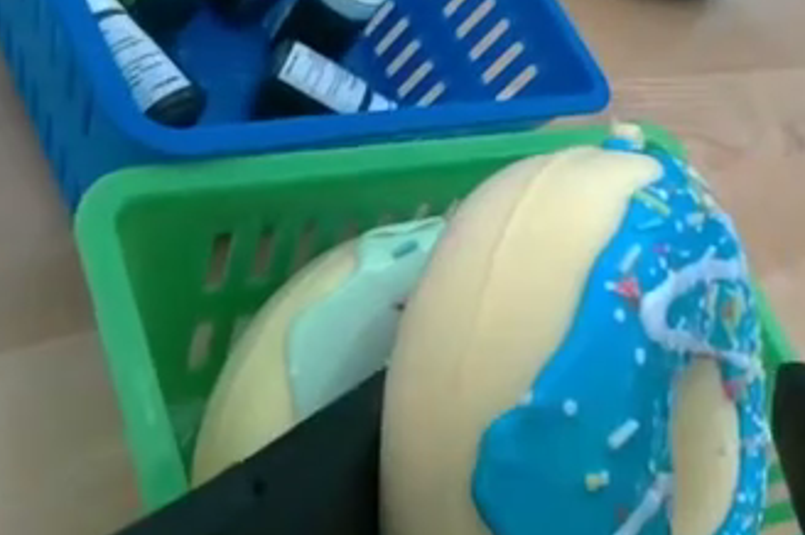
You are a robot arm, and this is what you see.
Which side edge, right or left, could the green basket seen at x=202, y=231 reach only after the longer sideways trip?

right

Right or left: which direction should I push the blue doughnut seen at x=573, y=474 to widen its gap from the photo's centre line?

right

